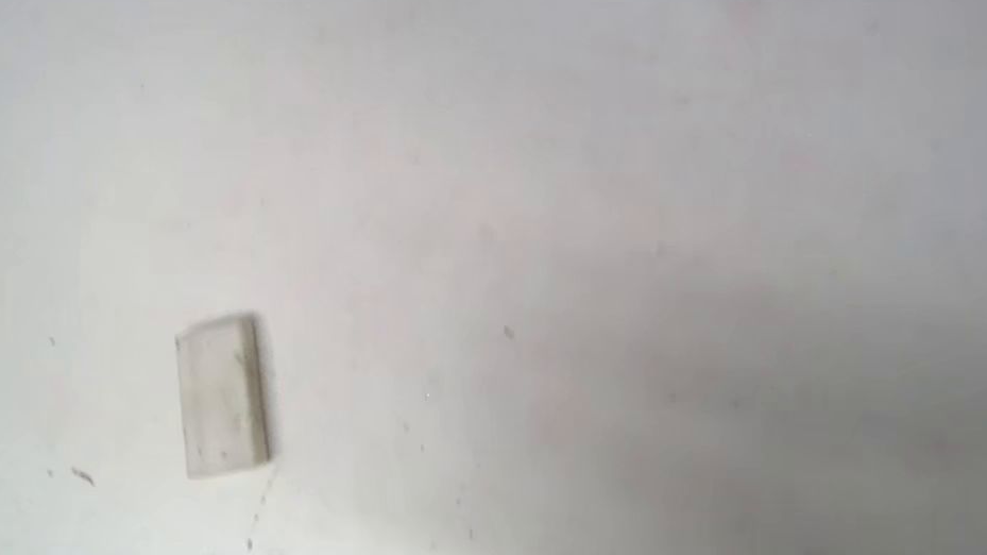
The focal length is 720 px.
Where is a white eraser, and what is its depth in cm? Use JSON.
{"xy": [223, 397], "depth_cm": 22.8}
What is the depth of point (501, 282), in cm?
22.0
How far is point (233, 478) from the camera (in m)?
0.234
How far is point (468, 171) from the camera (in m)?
0.229
